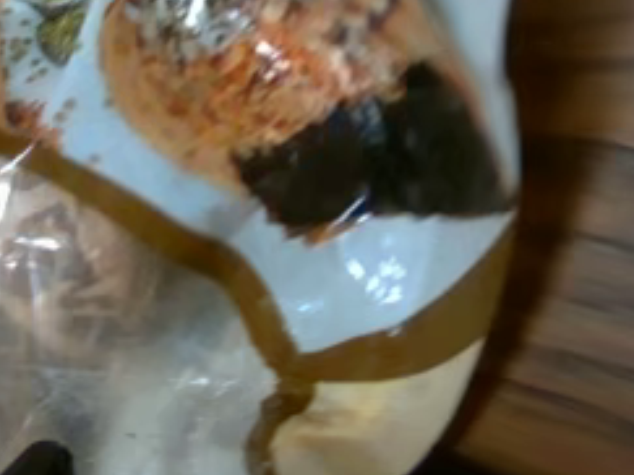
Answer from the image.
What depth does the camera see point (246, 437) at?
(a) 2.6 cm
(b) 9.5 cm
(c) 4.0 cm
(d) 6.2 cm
(b)
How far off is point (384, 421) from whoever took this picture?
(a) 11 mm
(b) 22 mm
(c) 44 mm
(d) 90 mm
(d)
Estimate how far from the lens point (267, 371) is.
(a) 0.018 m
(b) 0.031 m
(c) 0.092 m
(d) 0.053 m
(c)
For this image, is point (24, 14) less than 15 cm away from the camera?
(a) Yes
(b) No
(a)
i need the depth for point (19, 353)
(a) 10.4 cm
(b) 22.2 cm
(a)
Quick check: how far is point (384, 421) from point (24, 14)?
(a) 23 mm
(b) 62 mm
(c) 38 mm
(b)
